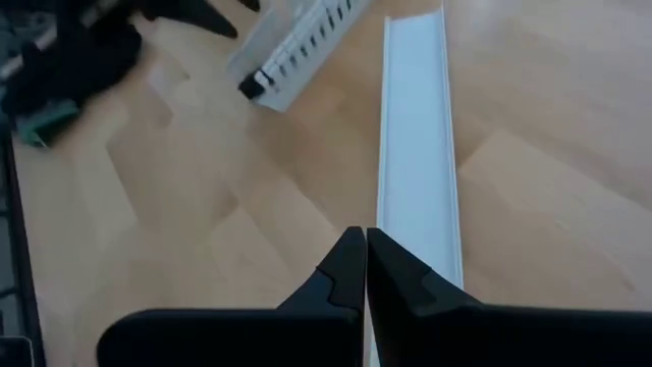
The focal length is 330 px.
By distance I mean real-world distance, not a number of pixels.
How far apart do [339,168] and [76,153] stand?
1.194ft

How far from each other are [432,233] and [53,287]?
360 mm

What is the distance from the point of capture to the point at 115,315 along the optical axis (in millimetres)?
278

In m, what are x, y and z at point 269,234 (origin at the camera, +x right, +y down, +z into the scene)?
(-0.045, 0.040, 0.262)

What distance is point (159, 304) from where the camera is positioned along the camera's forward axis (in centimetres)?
26.8

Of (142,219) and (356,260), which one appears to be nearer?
(356,260)

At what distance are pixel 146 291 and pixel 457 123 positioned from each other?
0.946ft

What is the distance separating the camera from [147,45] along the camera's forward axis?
0.49 meters

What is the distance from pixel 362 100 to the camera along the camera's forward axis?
11.48 inches

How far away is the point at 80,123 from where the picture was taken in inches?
17.71

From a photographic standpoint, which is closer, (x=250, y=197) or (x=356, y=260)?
(x=356, y=260)

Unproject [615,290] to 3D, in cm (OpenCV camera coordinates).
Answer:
(15.1, 5.5, 17.1)

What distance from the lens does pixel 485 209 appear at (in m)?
0.21

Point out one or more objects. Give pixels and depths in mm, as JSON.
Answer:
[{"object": "flat white cover strip", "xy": [418, 143], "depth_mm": 252}]

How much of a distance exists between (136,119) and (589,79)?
454 mm

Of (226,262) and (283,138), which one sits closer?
(226,262)

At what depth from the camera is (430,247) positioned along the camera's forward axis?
0.21 meters

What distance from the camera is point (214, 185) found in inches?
12.12
